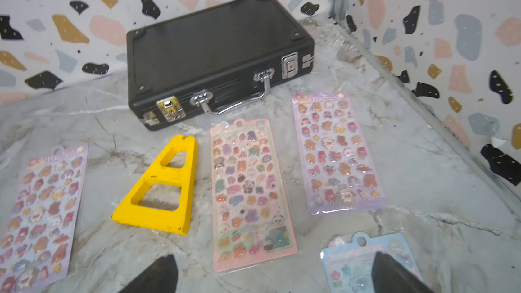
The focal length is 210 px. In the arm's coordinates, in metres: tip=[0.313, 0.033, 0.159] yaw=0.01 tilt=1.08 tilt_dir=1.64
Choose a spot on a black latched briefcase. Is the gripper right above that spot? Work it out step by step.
Black latched briefcase: pixel (207, 60)
Going straight down, the gripper lands at: (289, 287)
Error right in the image ≈ -0.116 m
Error up in the image ≈ 0.276 m
Image right, in the arm's axes = (cos(yaw), sin(yaw)) = (cos(0.01), sin(0.01)) = (1.000, 0.010)
Image up, in the arm's axes = (-sin(yaw), cos(yaw)) = (-0.010, 1.000)
Move = error right × image right + error up × image up = -0.116 × (1.000, 0.010) + 0.276 × (-0.010, 1.000) = (-0.119, 0.275) m
New position = tip + move = (0.313, 0.033) + (-0.119, 0.275) = (0.194, 0.308) m
Distance to move = √((-0.119)² + 0.275²) = 0.300 m
Lined up (within 0.02 m)? 0.300 ≥ 0.02, so no
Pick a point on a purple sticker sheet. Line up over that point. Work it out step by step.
Purple sticker sheet: pixel (342, 184)
Going straight down, the gripper lands at: (289, 287)
Error right in the image ≈ 0.071 m
Error up in the image ≈ 0.106 m
Image right, in the arm's axes = (cos(yaw), sin(yaw)) = (cos(0.01), sin(0.01)) = (1.000, 0.010)
Image up, in the arm's axes = (-sin(yaw), cos(yaw)) = (-0.010, 1.000)
Move = error right × image right + error up × image up = 0.071 × (1.000, 0.010) + 0.106 × (-0.010, 1.000) = (0.070, 0.107) m
New position = tip + move = (0.313, 0.033) + (0.070, 0.107) = (0.383, 0.140) m
Distance to move = √(0.070² + 0.107²) = 0.128 m
Lined up already (within 0.02 m)? 0.128 ≥ 0.02, so no
